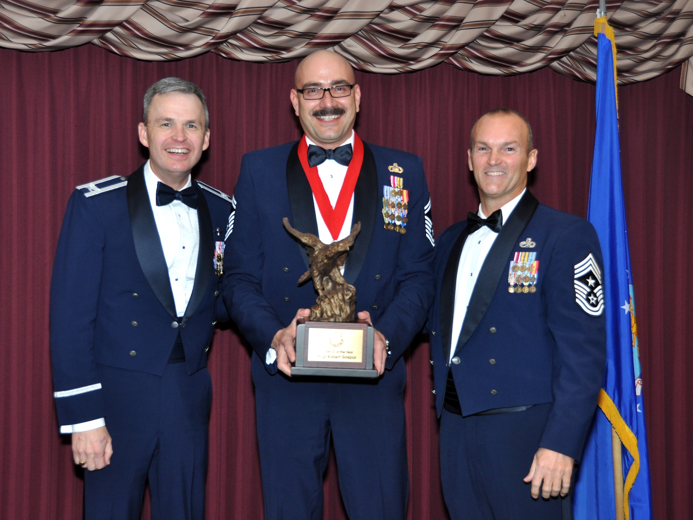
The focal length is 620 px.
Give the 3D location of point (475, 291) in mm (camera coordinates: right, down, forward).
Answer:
(484, 120, 2332)

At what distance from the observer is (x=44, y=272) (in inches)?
123

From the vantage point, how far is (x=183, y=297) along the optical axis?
8.15 feet

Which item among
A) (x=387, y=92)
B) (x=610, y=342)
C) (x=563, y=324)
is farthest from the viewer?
(x=387, y=92)

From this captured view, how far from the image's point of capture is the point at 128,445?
7.56 ft

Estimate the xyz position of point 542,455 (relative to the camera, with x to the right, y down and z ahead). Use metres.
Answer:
(0.67, 0.67, 2.12)

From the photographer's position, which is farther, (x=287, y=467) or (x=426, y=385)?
(x=426, y=385)

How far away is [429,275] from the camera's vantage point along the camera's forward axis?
2477mm

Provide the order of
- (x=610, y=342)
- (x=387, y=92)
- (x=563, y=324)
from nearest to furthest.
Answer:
(x=563, y=324)
(x=610, y=342)
(x=387, y=92)

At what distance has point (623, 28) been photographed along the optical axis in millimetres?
3502

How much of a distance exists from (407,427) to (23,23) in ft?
9.37

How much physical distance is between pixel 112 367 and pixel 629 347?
231cm

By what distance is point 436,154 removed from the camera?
360cm

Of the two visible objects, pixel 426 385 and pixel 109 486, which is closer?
pixel 109 486

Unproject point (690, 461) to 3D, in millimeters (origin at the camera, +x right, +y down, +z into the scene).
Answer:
(2094, 1227, 3798)

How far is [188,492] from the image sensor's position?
93.4 inches

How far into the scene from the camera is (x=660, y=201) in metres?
3.81

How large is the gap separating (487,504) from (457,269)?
2.90 feet

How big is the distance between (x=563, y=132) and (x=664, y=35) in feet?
2.41

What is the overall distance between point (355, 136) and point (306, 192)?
1.19 ft

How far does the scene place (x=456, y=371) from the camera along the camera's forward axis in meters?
2.31

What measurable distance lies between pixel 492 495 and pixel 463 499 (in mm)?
125

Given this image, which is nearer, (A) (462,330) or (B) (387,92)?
(A) (462,330)
